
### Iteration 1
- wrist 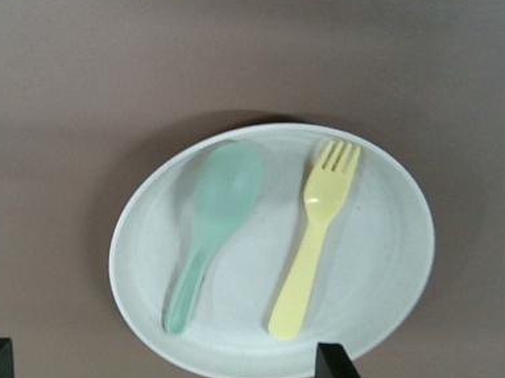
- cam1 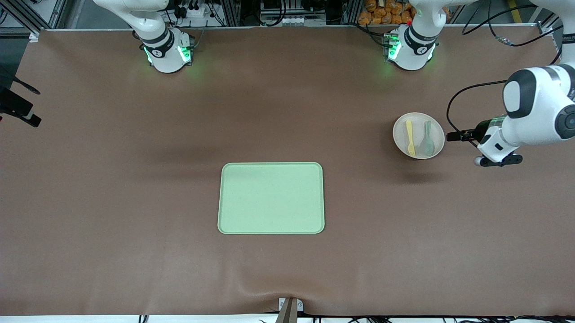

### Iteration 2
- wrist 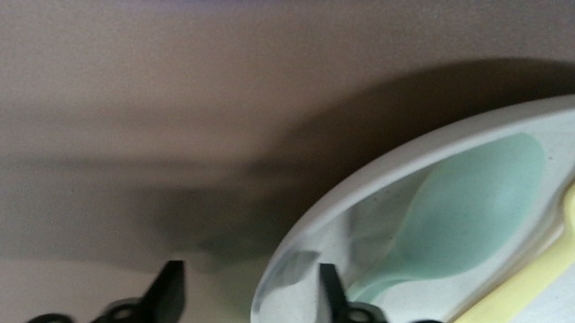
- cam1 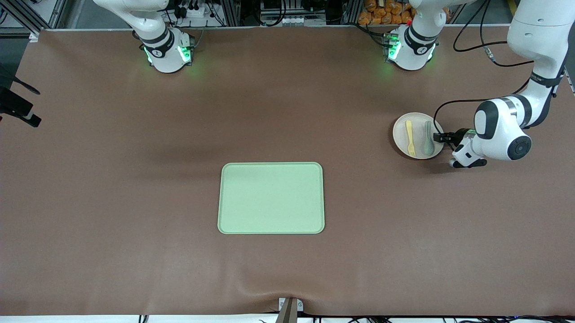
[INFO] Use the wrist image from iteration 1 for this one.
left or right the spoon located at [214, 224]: right
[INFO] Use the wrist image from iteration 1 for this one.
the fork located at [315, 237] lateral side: right
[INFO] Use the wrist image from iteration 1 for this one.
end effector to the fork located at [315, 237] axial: 157 mm
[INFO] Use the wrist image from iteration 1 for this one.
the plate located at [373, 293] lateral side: right
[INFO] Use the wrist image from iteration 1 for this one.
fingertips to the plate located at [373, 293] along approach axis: 179 mm
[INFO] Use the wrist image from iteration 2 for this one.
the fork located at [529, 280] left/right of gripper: right
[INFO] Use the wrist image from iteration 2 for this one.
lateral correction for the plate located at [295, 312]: right
